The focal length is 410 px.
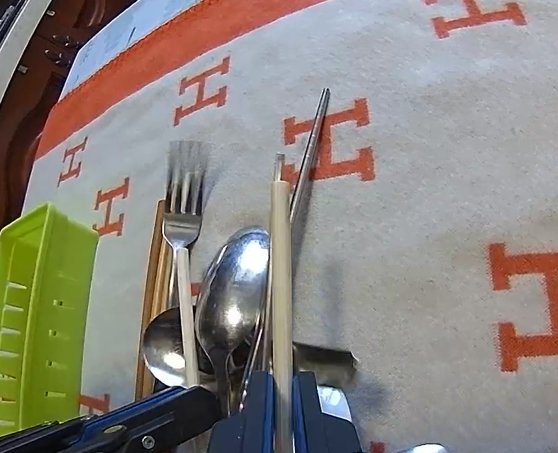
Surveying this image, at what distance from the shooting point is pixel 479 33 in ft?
0.528

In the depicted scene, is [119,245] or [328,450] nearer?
[328,450]

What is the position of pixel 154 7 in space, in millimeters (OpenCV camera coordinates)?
(-131, -240, 383)

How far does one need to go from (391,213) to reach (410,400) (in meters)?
0.072

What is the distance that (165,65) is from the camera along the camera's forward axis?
30.5cm

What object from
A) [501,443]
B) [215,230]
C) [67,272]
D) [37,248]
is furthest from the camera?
[37,248]

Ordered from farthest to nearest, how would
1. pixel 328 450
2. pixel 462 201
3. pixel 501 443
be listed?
pixel 462 201
pixel 501 443
pixel 328 450

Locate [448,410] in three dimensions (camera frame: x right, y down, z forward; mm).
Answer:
(59, 62, 122)

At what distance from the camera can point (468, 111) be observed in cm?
15.4

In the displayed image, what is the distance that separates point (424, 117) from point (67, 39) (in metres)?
0.659

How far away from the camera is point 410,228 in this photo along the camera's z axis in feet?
0.502

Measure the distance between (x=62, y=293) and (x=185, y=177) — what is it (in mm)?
116

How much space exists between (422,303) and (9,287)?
1.098 ft

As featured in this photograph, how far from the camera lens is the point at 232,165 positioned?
8.66 inches

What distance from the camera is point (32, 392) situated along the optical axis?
0.211 meters

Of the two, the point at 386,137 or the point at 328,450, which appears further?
the point at 386,137

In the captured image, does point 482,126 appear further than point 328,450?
Yes

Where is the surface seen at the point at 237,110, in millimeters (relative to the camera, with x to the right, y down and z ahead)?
(-24, -68, 233)

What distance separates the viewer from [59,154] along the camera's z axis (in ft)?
1.262

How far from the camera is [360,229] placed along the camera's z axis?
0.165 m

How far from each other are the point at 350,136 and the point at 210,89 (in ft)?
0.382

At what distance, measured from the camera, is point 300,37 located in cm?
22.6

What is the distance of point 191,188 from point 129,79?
179 millimetres
